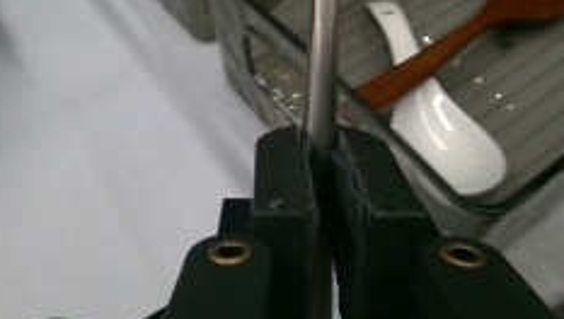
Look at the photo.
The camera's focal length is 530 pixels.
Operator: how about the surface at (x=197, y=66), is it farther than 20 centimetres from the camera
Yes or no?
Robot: Yes
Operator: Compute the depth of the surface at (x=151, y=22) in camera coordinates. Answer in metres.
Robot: 0.299 metres
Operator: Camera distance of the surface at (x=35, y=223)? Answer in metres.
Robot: 0.232 metres
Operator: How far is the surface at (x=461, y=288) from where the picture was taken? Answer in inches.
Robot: 2.5 inches
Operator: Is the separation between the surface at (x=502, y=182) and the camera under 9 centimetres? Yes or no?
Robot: No
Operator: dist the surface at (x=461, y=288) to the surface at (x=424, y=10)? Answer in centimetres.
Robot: 25.5 centimetres
